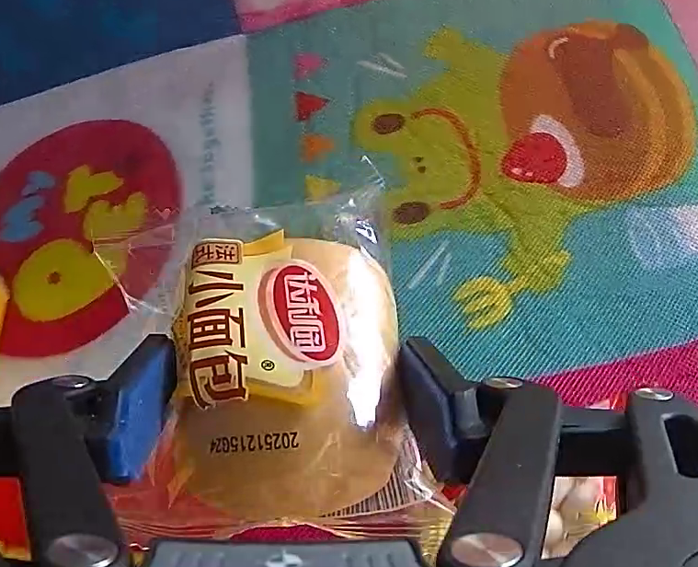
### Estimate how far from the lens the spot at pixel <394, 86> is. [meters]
Close to 0.290 meters.

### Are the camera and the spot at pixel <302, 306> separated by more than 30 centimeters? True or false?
False

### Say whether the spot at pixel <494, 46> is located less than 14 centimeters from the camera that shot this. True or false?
False

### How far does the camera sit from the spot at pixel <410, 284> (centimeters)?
I'd say 24.5 centimeters.

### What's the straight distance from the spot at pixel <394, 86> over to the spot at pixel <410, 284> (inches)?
approx 3.8 inches

